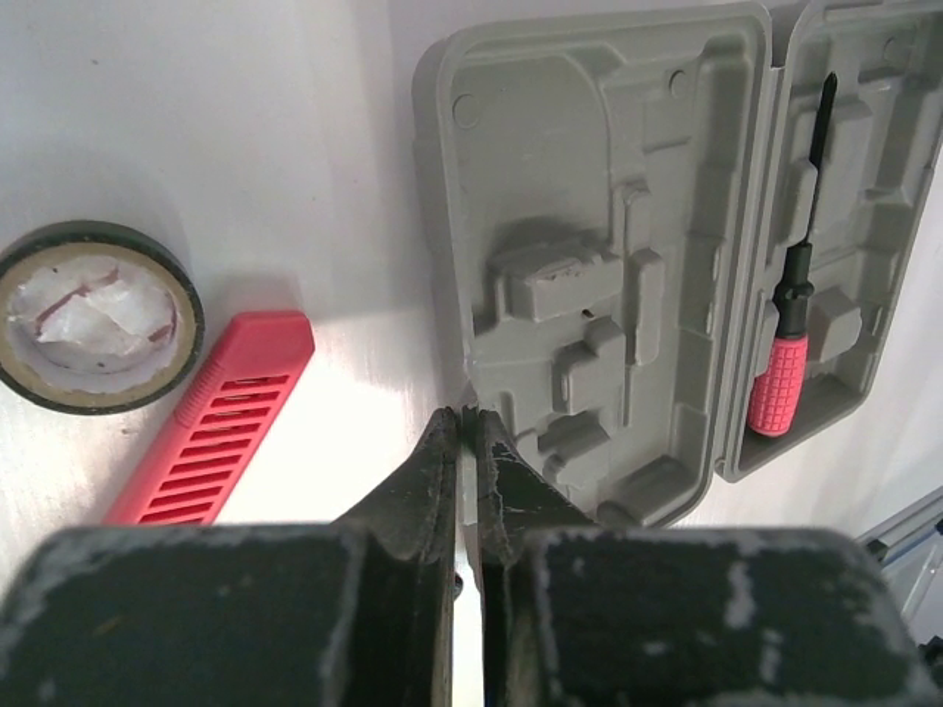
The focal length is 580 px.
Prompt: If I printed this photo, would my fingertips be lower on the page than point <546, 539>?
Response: no

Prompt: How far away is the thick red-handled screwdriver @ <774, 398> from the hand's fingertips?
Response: 18.2 cm

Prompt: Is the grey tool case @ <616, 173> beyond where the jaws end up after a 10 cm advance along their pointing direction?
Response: no

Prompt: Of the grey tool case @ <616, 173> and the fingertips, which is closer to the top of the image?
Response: the grey tool case @ <616, 173>

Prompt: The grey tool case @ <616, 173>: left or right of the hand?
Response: right

